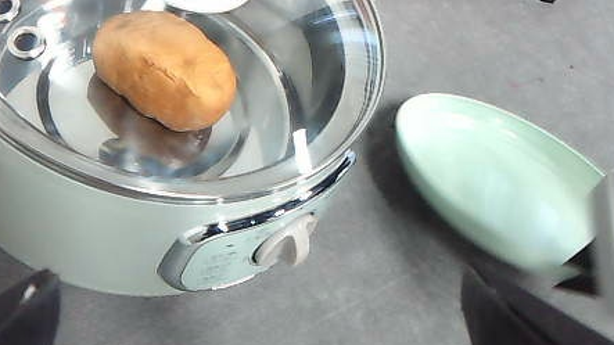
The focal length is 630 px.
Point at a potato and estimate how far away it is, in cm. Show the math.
Position in the image: (151, 56)
Endpoints: (108, 19), (221, 115)
Size in pixels = √((221 - 108)² + (115 - 19)²) = 148 px
True size ≈ 9.0 cm
Depth = focal length · true size / size in pixels = 630 · 9.0 / 148 = 38.3 cm
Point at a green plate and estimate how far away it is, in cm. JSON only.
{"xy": [512, 187], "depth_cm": 53.8}
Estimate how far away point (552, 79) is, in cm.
63.8
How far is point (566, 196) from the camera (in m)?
0.551
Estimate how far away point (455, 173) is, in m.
0.523
